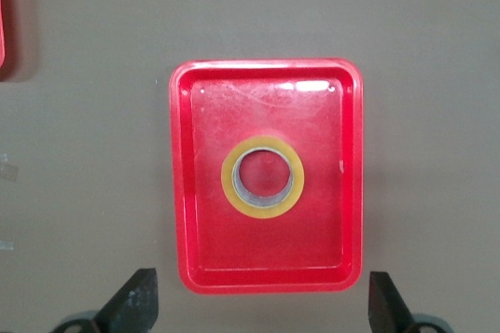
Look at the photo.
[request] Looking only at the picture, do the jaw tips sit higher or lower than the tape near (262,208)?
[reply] Lower.
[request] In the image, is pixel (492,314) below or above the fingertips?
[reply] Below.
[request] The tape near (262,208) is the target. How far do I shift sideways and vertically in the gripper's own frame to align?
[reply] Left: 24mm, down: 59mm.
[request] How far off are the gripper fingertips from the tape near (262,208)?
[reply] Approximately 328mm.
